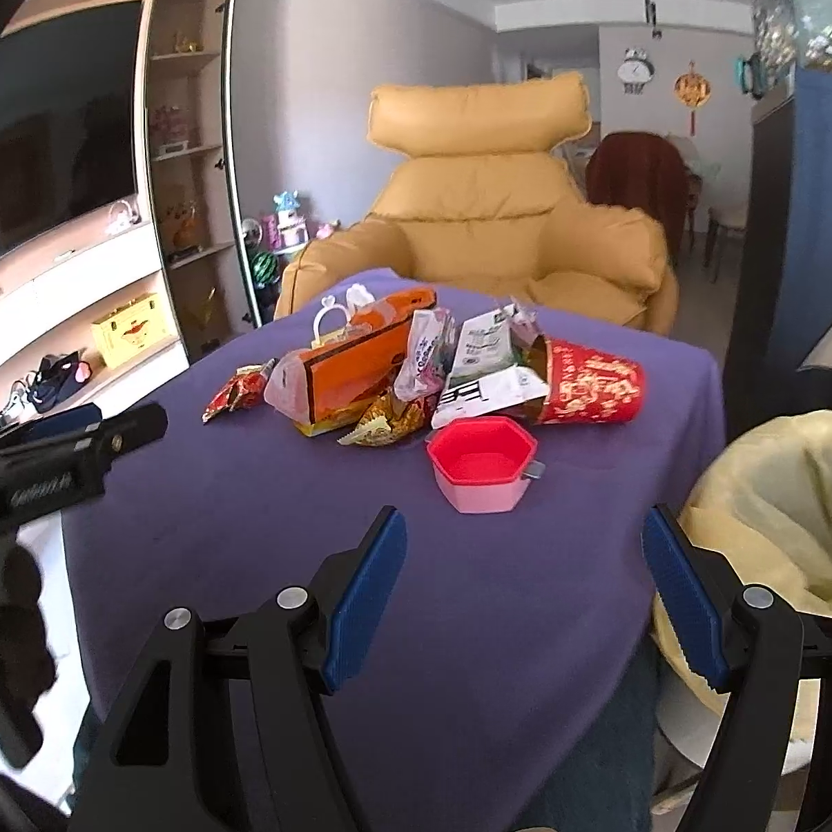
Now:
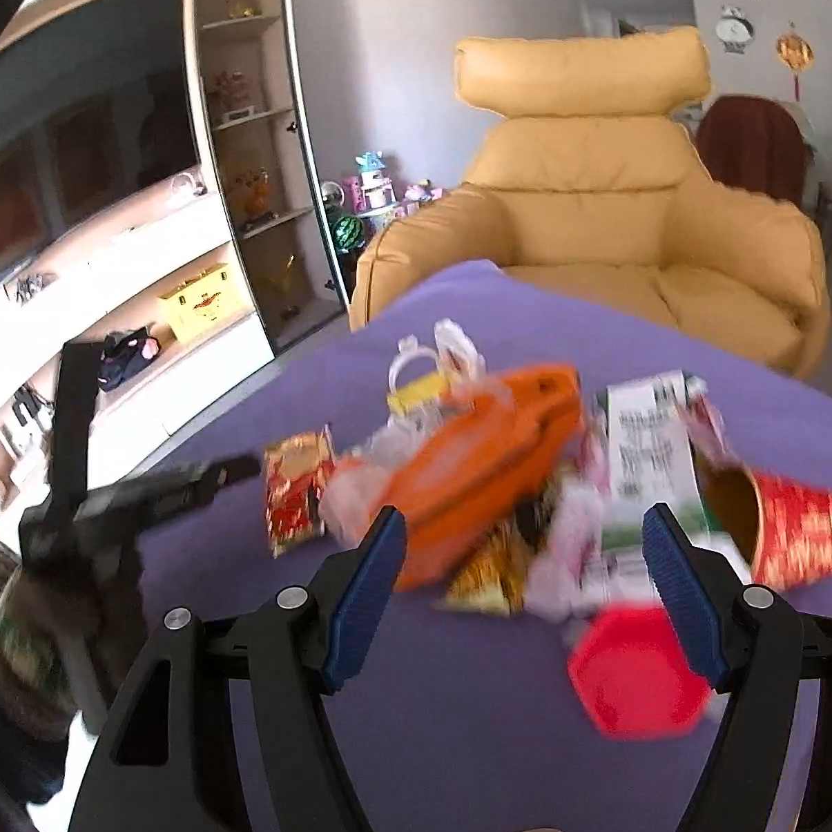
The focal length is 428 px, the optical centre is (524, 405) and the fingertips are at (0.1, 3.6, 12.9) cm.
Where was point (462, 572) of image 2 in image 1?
[359, 419]
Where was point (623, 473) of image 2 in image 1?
[466, 354]
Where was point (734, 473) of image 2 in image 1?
[538, 341]
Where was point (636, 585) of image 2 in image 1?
[473, 403]
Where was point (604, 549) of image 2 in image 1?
[451, 387]
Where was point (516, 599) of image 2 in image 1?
[397, 429]
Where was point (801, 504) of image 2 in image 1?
[587, 354]
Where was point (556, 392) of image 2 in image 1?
[420, 302]
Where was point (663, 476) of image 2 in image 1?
[493, 352]
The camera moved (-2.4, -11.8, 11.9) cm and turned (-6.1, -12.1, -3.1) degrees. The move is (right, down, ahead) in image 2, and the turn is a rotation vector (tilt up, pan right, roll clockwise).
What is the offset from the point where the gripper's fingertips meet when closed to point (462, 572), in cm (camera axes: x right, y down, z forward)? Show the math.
Same point in image 1: (359, 419)
Lens distortion: small
Without the rotation = (359, 419) rotated by (6.1, 12.1, 3.1) degrees = (457, 368)
Parallax in y = 368 - 572 = -204 px
Pixels from centre = 368 - 405 = -37 px
Depth = (focal length · move down - pixels from centre · move ahead) / parallax = (428 · (-11.8) - (-37) · 11.9) / (-204) = (-5050.4 - (-440.3)) / (-204) = -4610.1 / (-204) = 22.6 cm
Right of the camera ≈ -3.4 cm
Down from the camera ≈ 9.3 cm
Offset = (right, down, depth) - fingertips = (-3.4, 9.3, 22.6) - (0.1, 3.6, 12.9) = (-3.5, 5.7, 9.7) cm
Between the fingers? no
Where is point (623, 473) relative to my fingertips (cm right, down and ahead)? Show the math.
Same point in image 1: (466, 354)
Lens distortion: small
Without the rotation = (466, 354) rotated by (6.1, 12.1, 3.1) degrees = (561, 307)
Parallax in y = 307 - 473 = -166 px
Pixels from centre = 307 - 405 = -98 px
Depth = (focal length · move down - pixels from centre · move ahead) / parallax = (428 · (-11.8) - (-98) · 11.9) / (-166) = (-5050.4 - (-1166.2)) / (-166) = -3884.2 / (-166) = 23.4 cm
Right of the camera ≈ 5.6 cm
Down from the camera ≈ 3.8 cm
Offset = (right, down, depth) - fingertips = (5.6, 3.8, 23.4) - (0.1, 3.6, 12.9) = (5.5, 0.2, 10.5) cm
Between the fingers? no
